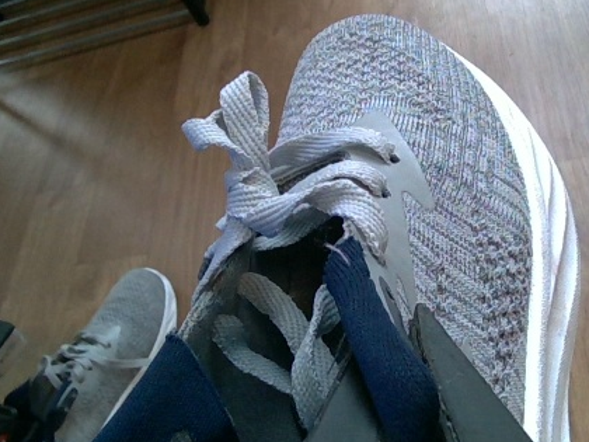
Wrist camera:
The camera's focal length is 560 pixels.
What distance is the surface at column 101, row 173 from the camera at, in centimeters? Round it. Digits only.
85
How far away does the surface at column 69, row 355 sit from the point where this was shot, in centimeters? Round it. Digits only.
57
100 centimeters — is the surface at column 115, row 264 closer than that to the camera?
Yes
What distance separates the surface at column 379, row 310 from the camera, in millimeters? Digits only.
79
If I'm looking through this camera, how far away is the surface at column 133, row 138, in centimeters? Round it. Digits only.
86
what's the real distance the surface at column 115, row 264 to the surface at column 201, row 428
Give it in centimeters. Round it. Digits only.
70
